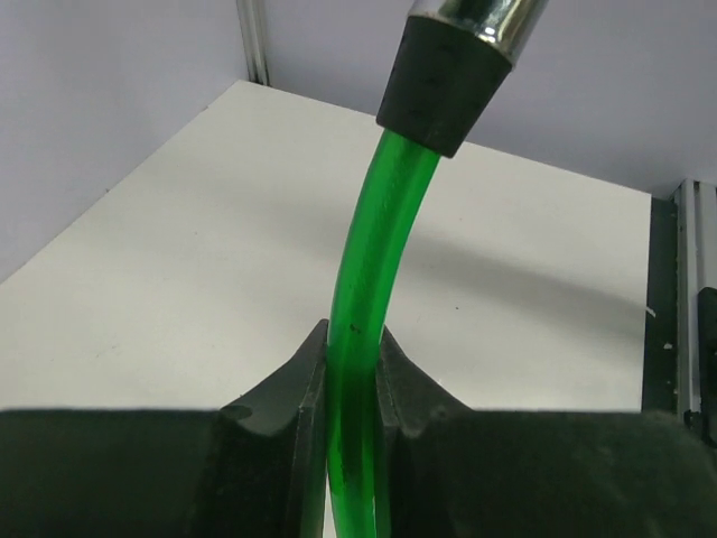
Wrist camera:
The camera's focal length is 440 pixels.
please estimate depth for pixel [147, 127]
623 millimetres
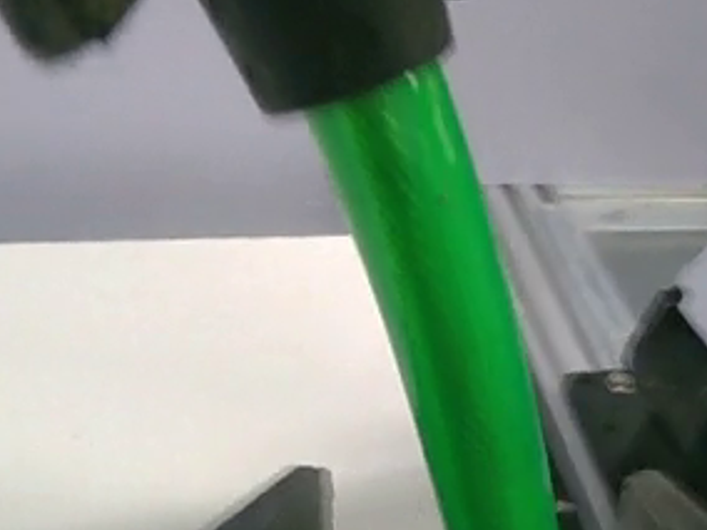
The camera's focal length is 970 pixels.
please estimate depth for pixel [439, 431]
89 millimetres
